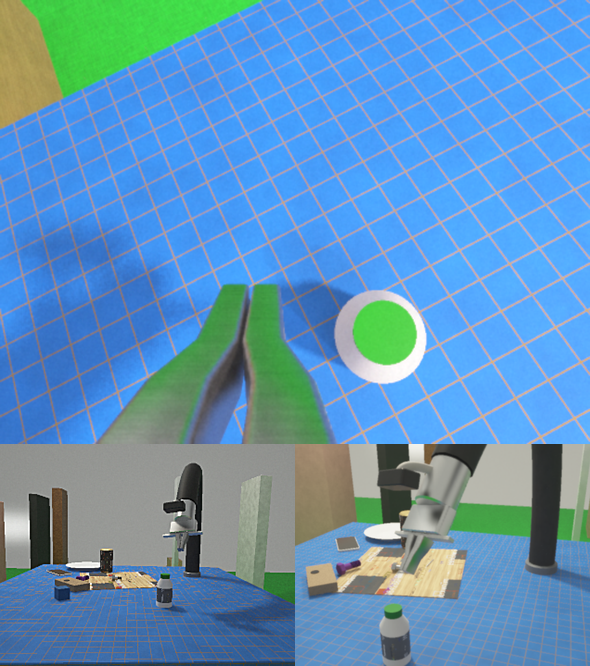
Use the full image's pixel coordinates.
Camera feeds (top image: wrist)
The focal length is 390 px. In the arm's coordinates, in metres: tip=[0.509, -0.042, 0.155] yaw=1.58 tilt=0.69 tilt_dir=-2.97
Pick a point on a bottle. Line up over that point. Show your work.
Bottle: at (380, 336)
Spot straight below the gripper: (307, 336)
Offset right in the picture ≈ 0.044 m
Offset up in the picture ≈ -0.005 m
Picture right, in the arm's axes = (cos(yaw), sin(yaw)) = (cos(1.58), sin(1.58)) = (-0.009, 1.000)
Picture up, in the arm's axes = (-sin(yaw), cos(yaw)) = (-1.000, -0.009)
Move = offset right · picture right + offset up · picture up = 0.044 · (-0.009, 1.000) + (-0.005) · (-1.000, -0.009) = (0.005, 0.044) m
Goal = tip + move = (0.509, -0.042) + (0.005, 0.044) = (0.514, 0.002) m
Length of the move = √(0.005² + 0.044²) = 0.044 m
Lined up before the move (within 0.02 m)? 0.044 ≥ 0.02, so no
